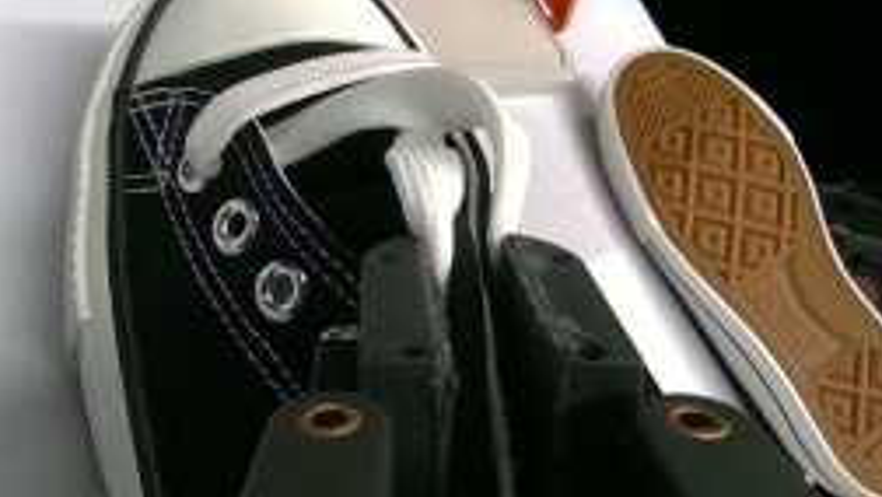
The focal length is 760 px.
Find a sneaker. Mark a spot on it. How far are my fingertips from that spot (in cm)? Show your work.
Where the fingertips would meet: pixel (463, 299), depth ≈ 11.4 cm
Sneaker: pixel (712, 183), depth ≈ 37.1 cm
Forward = object depth − fingertip depth = 37.1 − 11.4 = 25.7 cm
Right of the fingertips ≈ 14.4 cm
Down from the fingertips ≈ -4.0 cm
Total distance = √(forward² + right² + down²) = √(25.7² + 14.4² + (-4.0)²) = 29.7 cm
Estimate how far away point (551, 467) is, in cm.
7.6
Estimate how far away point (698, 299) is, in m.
0.361
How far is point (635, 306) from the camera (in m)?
0.350
